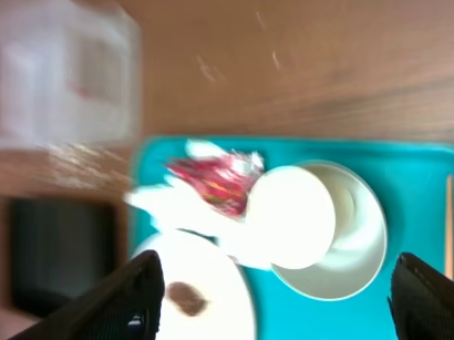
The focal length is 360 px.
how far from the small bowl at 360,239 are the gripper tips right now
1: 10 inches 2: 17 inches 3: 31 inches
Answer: 1
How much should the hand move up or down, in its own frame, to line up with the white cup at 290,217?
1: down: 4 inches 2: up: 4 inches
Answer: 1
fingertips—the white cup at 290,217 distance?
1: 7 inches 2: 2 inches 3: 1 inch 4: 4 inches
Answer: 1
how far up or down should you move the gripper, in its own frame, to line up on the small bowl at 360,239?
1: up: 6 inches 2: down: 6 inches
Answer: 2
